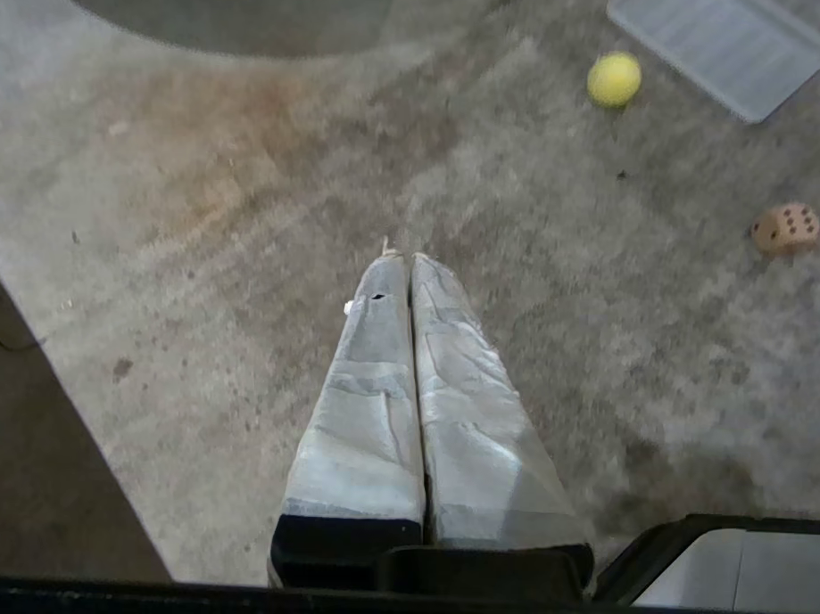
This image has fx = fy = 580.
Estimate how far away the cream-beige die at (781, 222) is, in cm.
66.1
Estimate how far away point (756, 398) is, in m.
0.651
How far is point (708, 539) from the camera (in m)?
0.379
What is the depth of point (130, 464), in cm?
65.0
